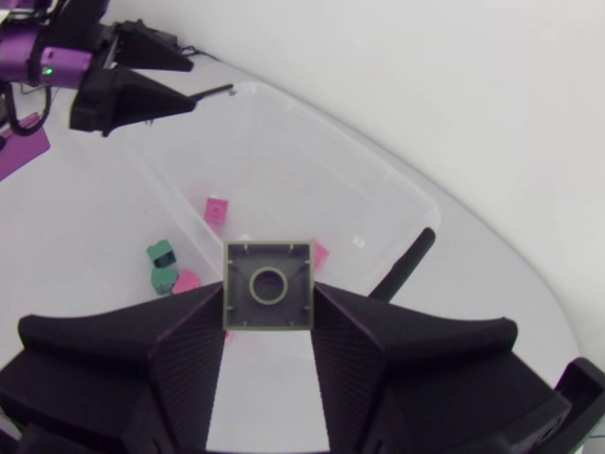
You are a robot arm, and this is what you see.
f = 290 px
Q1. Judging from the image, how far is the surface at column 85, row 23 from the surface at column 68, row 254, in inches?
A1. About 12.7 inches apart.

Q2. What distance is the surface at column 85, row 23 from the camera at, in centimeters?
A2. Maybe 12.7 centimeters.

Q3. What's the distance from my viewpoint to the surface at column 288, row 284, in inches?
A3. Maybe 3.8 inches.

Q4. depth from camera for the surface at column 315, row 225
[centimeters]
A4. About 43.6 centimeters from the camera.

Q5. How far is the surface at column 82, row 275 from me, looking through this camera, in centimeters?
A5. Somewhere near 30.2 centimeters.

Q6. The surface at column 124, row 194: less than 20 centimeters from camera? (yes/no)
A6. No

